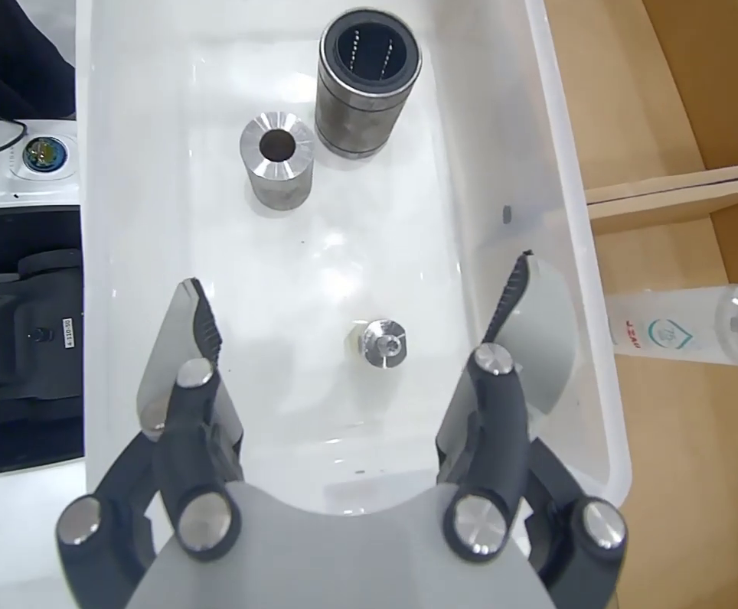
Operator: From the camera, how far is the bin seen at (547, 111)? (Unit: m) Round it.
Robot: 0.16 metres
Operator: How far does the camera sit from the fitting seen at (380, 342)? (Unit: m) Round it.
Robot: 0.20 metres
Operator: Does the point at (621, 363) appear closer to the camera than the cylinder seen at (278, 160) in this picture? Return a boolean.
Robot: false
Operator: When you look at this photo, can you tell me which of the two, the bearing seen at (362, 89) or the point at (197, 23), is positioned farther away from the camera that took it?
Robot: the point at (197, 23)
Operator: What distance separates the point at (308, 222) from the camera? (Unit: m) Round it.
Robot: 0.23 metres
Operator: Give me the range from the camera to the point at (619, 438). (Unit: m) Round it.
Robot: 0.15 metres
